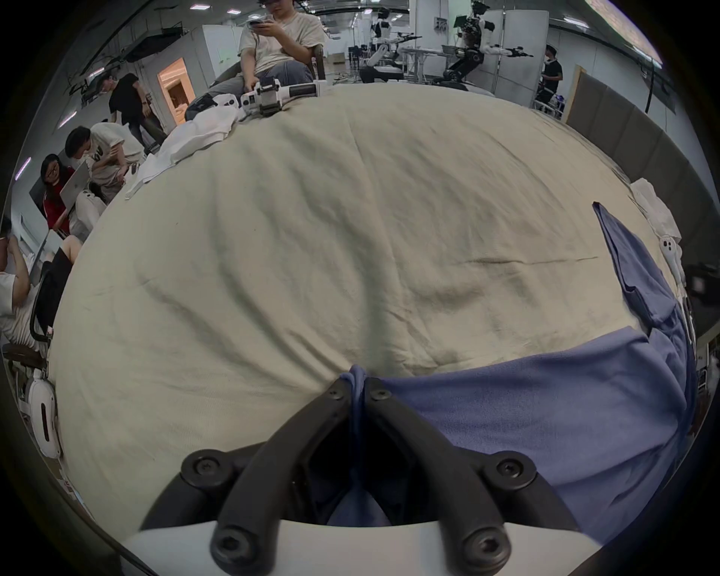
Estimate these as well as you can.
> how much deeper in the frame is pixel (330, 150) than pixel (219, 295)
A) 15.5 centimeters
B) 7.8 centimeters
B)
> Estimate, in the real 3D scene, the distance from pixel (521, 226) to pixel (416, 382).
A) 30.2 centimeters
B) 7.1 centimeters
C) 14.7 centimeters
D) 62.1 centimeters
C)
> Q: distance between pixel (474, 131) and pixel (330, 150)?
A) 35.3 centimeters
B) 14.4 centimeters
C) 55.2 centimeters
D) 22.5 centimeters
D)
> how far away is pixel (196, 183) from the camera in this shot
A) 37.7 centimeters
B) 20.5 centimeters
B)
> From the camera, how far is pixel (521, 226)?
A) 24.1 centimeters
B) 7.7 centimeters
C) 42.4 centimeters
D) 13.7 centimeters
D)
